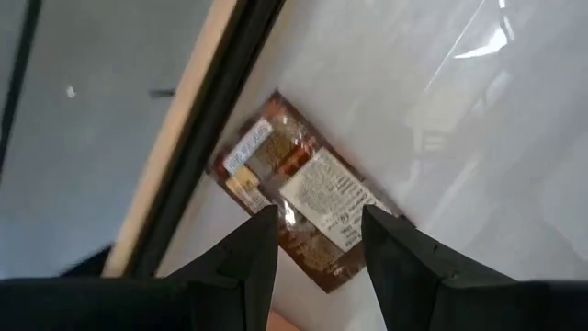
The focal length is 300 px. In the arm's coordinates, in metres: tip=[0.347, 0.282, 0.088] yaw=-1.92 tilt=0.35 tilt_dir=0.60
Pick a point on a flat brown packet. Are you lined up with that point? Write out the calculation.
Flat brown packet: at (308, 188)
Going straight down, the gripper lands at: (349, 180)
Gap right in the image ≈ -0.025 m
Gap up in the image ≈ -0.005 m
Image right, in the arm's axes = (cos(yaw), sin(yaw)) = (cos(-1.92), sin(-1.92)) = (-0.342, -0.940)
Image up, in the arm's axes = (-sin(yaw), cos(yaw)) = (0.940, -0.342)
Move = gap right × image right + gap up × image up = -0.025 × (-0.342, -0.940) + (-0.005) × (0.940, -0.342) = (0.004, 0.025) m
New position = tip + move = (0.347, 0.282) + (0.004, 0.025) = (0.351, 0.307) m
Distance to move = √(0.004² + 0.025²) = 0.025 m
Lined up (within 0.02 m)? 0.025 ≥ 0.02, so no
